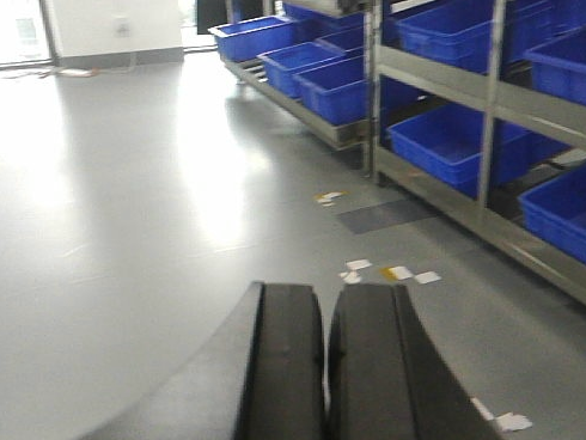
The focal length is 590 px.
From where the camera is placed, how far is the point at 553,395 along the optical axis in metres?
1.36

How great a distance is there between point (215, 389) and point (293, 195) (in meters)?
2.27

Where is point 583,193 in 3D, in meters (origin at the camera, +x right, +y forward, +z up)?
(0.841, 1.702, 0.078)

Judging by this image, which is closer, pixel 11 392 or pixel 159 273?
pixel 11 392

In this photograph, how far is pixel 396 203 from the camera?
2.25 m

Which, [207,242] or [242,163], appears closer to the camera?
[207,242]

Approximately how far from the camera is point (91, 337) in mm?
1611

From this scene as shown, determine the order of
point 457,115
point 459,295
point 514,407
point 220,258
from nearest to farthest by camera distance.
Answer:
point 514,407 < point 459,295 < point 220,258 < point 457,115

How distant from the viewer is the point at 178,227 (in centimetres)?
214.5

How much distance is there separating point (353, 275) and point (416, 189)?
47.8cm

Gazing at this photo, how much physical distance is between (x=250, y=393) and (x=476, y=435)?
1.22 inches

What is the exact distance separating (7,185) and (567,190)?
216.1 centimetres

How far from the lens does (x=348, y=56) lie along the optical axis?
2.81 m

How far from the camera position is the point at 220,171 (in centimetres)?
259.8

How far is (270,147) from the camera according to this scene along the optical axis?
2.84 meters

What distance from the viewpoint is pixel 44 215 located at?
227.2 centimetres

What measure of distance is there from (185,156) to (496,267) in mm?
1544

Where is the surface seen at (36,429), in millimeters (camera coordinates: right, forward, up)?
(-560, 1340, -458)

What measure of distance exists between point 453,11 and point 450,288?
972 mm

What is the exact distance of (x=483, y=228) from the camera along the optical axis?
71.33 inches

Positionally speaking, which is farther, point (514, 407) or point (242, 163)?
point (242, 163)

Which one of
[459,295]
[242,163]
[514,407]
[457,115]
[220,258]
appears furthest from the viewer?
[242,163]

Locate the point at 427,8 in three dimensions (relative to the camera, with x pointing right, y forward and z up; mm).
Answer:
(504, 2176, 791)
